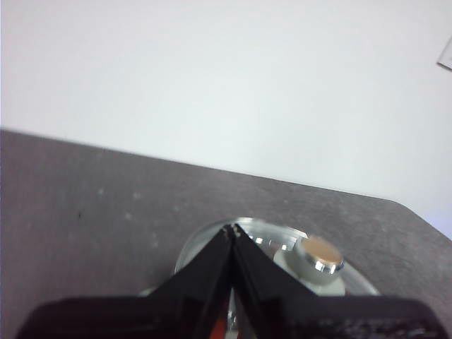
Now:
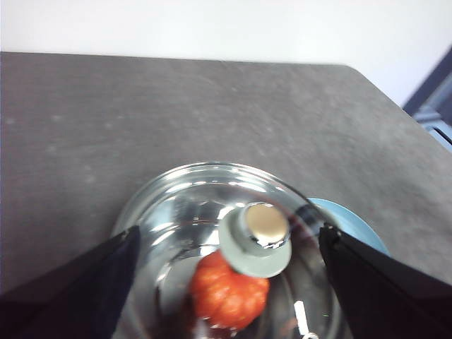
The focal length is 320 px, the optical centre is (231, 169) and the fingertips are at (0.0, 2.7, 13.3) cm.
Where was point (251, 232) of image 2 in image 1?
[308, 255]
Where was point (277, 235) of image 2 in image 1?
[332, 262]
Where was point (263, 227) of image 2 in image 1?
[319, 253]
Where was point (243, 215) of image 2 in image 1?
[300, 243]
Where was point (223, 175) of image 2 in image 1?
[278, 236]
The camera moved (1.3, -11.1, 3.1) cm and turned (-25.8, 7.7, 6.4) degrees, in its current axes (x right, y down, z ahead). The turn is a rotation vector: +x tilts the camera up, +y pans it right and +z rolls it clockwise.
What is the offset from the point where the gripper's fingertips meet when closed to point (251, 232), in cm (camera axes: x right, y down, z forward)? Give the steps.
Same point in image 1: (308, 255)
Lens distortion: small
Corrected for the turn = (308, 255) rotated by (25.8, -7.7, -6.4) degrees = (263, 102)
Disparity in y = 102 - 232 = -130 px
Pixels from centre = 102 - 169 = -67 px
Depth = (focal length * move down - pixels from centre * move ahead) / disparity = (320 * (-11.1) - (-67) * 3.1) / (-130) = (-3552 - (-207.7)) / (-130) = -3344.3 / (-130) = 25.7 cm
Right of the camera = (x - centre x) * depth / focal length = (251 - 231) * 25.7 / 320 = 1.6 cm
Down from the camera = (y - centre y) * depth / focal length = (232 - 169) * 25.7 / 320 = 5.1 cm
Offset = (right, down, depth) - fingertips = (1.6, 5.1, 25.7) - (0.0, 2.7, 13.3) = (1.6, 2.4, 12.4) cm
Between the fingers? no
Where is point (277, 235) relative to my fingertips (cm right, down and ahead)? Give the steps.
Same point in image 1: (332, 262)
Lens distortion: small
Corrected for the turn = (332, 262) rotated by (25.8, -7.7, -6.4) degrees = (286, 105)
Disparity in y = 105 - 235 = -130 px
Pixels from centre = 105 - 169 = -64 px
Depth = (focal length * move down - pixels from centre * move ahead) / disparity = (320 * (-11.1) - (-64) * 3.1) / (-130) = (-3552 - (-198.4)) / (-130) = -3353.6 / (-130) = 25.8 cm
Right of the camera = (x - centre x) * depth / focal length = (277 - 231) * 25.8 / 320 = 3.7 cm
Down from the camera = (y - centre y) * depth / focal length = (235 - 169) * 25.8 / 320 = 5.3 cm
Offset = (right, down, depth) - fingertips = (3.7, 5.3, 25.8) - (0.0, 2.7, 13.3) = (3.7, 2.6, 12.5) cm
Between the fingers? no
